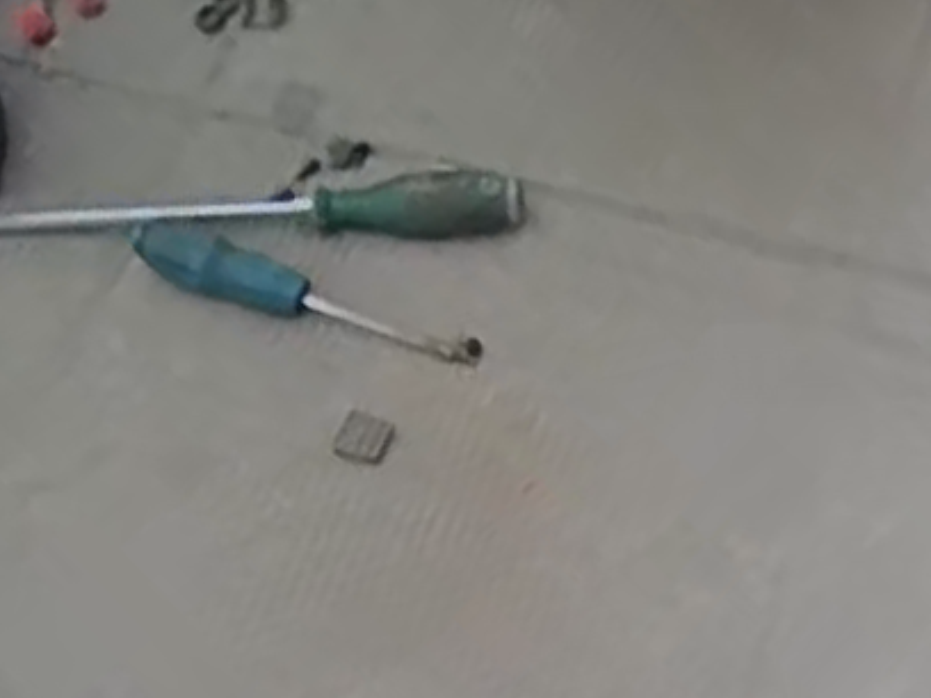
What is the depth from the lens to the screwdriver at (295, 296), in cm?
87.0
